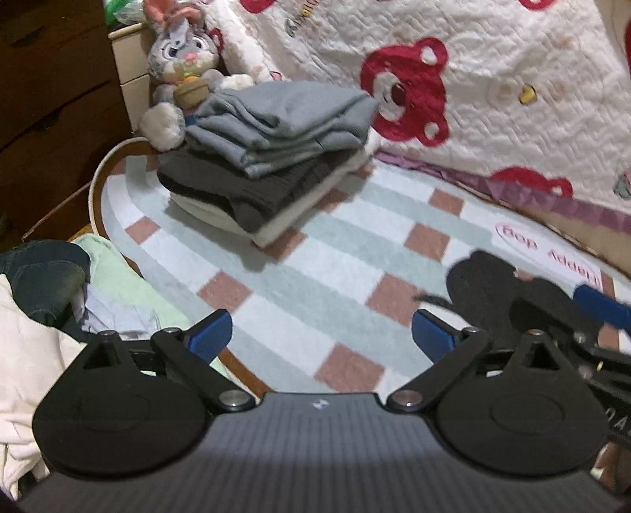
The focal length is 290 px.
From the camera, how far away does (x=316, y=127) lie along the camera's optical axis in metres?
0.425

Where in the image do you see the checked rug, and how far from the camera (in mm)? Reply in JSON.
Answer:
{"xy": [347, 276], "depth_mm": 427}

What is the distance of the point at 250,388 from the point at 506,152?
0.608 metres

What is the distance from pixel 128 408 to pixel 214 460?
26mm

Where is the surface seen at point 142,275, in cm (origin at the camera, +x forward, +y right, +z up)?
(42.0, -28.8, -4.6)

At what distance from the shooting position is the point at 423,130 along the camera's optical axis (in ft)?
1.894

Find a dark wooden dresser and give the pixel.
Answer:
(51, 99)

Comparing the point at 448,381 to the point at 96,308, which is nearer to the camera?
the point at 448,381

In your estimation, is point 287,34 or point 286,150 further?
point 287,34

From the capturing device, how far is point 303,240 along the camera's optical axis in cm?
47.6

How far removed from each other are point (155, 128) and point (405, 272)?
2.003ft

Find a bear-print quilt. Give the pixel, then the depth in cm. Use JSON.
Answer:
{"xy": [493, 87], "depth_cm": 42.5}

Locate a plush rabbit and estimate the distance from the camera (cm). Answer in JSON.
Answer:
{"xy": [182, 71], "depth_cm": 58.6}

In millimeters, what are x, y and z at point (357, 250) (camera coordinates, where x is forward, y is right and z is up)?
(462, 61, -5)

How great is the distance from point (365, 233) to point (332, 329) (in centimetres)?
18.6

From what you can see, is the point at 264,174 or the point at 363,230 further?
the point at 363,230

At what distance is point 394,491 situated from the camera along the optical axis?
0.035m

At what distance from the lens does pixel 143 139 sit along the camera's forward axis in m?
0.560

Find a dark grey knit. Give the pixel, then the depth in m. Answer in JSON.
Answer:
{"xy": [237, 190], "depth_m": 0.378}

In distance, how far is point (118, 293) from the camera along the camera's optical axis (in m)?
0.357

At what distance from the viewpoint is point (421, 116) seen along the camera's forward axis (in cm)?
55.9

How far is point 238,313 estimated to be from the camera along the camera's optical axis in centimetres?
38.4

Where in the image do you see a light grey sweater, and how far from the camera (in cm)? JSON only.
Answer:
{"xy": [284, 122], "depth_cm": 36.4}
